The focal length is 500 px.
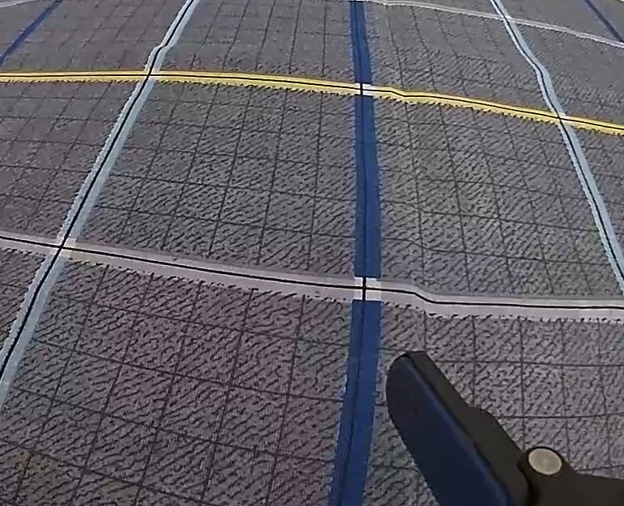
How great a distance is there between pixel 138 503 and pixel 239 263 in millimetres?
82

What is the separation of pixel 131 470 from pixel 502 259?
13.5cm

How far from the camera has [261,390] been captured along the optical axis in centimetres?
13.4

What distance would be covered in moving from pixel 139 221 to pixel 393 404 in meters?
0.11

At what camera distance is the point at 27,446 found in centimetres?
11.5

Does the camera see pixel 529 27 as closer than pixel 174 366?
No

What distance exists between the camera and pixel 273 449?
12.4cm

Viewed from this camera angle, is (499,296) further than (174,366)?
Yes

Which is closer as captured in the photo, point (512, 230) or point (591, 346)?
point (591, 346)

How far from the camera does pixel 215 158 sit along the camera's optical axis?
7.51 inches

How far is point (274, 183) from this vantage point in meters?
0.18

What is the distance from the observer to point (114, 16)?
0.896 feet

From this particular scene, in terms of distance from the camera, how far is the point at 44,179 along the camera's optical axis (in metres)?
0.18

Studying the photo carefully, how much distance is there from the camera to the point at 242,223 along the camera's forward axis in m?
0.17

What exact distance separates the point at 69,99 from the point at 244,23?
111 mm

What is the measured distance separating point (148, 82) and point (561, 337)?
0.21m

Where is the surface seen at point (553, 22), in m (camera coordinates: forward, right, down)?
(0.298, 0.183, -0.152)

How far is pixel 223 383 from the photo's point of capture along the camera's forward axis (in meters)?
0.14

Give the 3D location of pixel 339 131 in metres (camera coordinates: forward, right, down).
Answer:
(0.205, 0.013, -0.050)

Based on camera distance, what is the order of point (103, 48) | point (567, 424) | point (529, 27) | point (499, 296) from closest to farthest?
point (567, 424)
point (499, 296)
point (103, 48)
point (529, 27)

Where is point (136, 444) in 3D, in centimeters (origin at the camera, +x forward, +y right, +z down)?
(12.1, -4.4, 5.2)

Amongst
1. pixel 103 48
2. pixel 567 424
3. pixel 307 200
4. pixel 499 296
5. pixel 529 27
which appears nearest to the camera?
pixel 567 424

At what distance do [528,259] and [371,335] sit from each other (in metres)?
0.07
